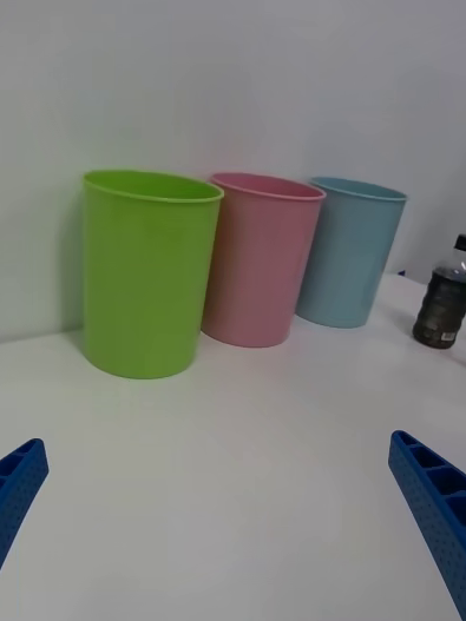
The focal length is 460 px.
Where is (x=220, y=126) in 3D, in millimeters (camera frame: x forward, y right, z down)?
(615, -17, -243)

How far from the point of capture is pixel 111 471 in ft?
1.307

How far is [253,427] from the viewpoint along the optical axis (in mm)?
485

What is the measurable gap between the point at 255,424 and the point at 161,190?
12.16 inches

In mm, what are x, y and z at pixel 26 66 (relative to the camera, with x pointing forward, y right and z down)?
(457, -205, -243)

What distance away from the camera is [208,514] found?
37.5 cm

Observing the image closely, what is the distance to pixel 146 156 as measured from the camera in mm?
571

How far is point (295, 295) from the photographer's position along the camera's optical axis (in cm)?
64.2

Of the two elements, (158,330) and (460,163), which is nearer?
(158,330)

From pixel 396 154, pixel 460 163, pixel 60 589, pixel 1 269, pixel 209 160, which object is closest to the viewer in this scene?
pixel 60 589

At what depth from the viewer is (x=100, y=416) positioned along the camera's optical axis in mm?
464

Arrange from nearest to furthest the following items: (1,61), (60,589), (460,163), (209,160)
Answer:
(60,589) → (1,61) → (209,160) → (460,163)

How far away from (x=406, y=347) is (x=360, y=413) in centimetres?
22.8

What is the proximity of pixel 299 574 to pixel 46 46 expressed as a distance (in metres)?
0.530

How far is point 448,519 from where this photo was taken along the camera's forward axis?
109mm

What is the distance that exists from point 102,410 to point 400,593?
0.310 meters

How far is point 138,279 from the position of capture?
48.1cm

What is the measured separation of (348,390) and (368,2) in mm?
560

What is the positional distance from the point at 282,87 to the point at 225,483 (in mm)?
531

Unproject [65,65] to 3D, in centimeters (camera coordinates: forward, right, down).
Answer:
(47.6, -17.3, -25.4)

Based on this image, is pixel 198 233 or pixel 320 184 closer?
pixel 198 233

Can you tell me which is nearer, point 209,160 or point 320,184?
point 209,160

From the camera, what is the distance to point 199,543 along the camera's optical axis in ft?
1.141
